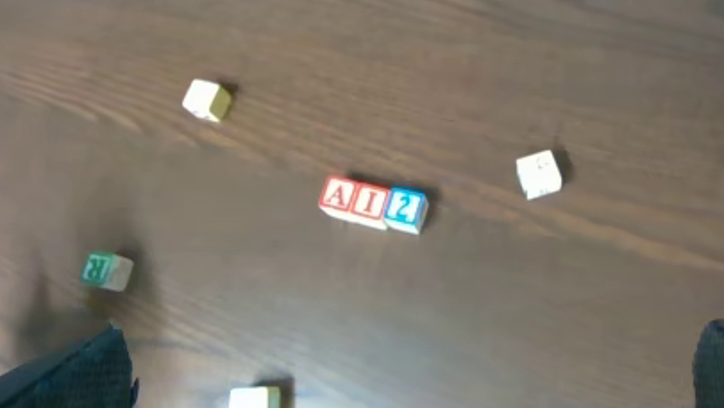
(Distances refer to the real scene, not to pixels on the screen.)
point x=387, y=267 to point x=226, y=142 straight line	21.8 cm.
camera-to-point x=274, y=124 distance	59.8 cm.
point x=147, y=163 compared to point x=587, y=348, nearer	Point x=587, y=348.
